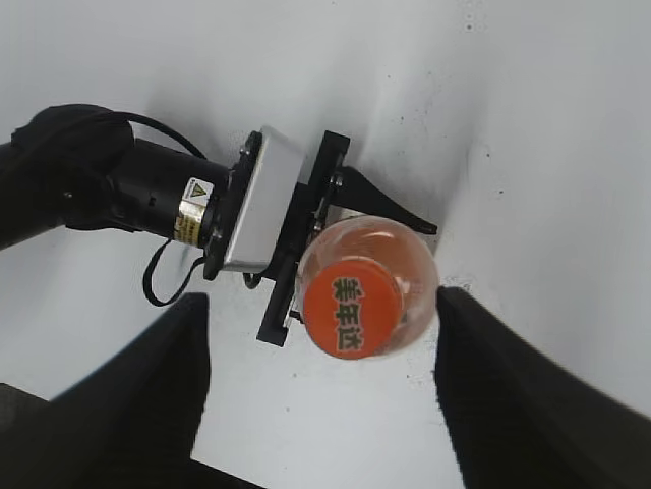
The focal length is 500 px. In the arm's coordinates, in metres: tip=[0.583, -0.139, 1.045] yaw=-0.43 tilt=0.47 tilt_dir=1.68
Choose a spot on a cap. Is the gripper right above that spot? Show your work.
Cap: at (353, 297)
Where the gripper would land: (347, 305)
Gap right in the image ≈ 0.002 m
Gap up in the image ≈ 0.002 m
Image right, in the arm's axes = (cos(yaw), sin(yaw)) = (cos(-0.43), sin(-0.43)) = (0.909, -0.417)
Image up, in the arm's axes = (-sin(yaw), cos(yaw)) = (0.417, 0.909)
Move = gap right × image right + gap up × image up = 0.002 × (0.909, -0.417) + 0.002 × (0.417, 0.909) = (0.003, 0.001) m
Goal = tip + move = (0.583, -0.139) + (0.003, 0.001) = (0.586, -0.138) m
Length of the move = √(0.003² + 0.001²) = 0.003 m
Lined up (within 0.02 m)? 0.003 < 0.02, so yes
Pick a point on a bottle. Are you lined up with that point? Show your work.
Bottle: at (367, 277)
Where the gripper would land: (347, 305)
Gap right in the image ≈ 0.006 m
Gap up in the image ≈ 0.008 m
Image right, in the arm's axes = (cos(yaw), sin(yaw)) = (cos(-0.43), sin(-0.43)) = (0.909, -0.417)
Image up, in the arm's axes = (-sin(yaw), cos(yaw)) = (0.417, 0.909)
Move = gap right × image right + gap up × image up = 0.006 × (0.909, -0.417) + 0.008 × (0.417, 0.909) = (0.009, 0.005) m
Goal = tip + move = (0.583, -0.139) + (0.009, 0.005) = (0.592, -0.134) m
Length of the move = √(0.009² + 0.005²) = 0.010 m
Lined up (within 0.02 m)? 0.010 < 0.02, so yes
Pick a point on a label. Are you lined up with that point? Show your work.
Label: at (197, 193)
Where the gripper would land: (347, 305)
Gap right in the image ≈ -0.119 m
Gap up in the image ≈ 0.040 m
Image right, in the arm's axes = (cos(yaw), sin(yaw)) = (cos(-0.43), sin(-0.43)) = (0.909, -0.417)
Image up, in the arm's axes = (-sin(yaw), cos(yaw)) = (0.417, 0.909)
Move = gap right × image right + gap up × image up = -0.119 × (0.909, -0.417) + 0.040 × (0.417, 0.909) = (-0.091, 0.086) m
Goal = tip + move = (0.583, -0.139) + (-0.091, 0.086) = (0.492, -0.053) m
Length of the move = √((-0.091)² + 0.086²) = 0.125 m
Lined up (within 0.02 m)? 0.125 ≥ 0.02, so no
